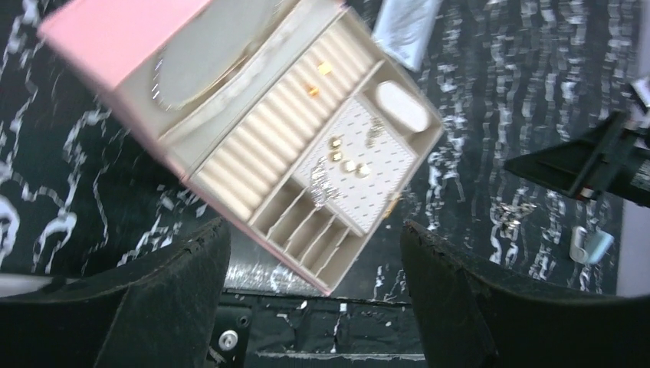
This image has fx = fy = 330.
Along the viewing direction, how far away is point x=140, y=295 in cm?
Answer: 7.5 cm
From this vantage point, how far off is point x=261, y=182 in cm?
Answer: 29.9 cm
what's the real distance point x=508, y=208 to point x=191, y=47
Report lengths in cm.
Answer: 53.8 cm
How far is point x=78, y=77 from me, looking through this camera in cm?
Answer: 30.0 cm
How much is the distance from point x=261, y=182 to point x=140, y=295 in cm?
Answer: 22.6 cm
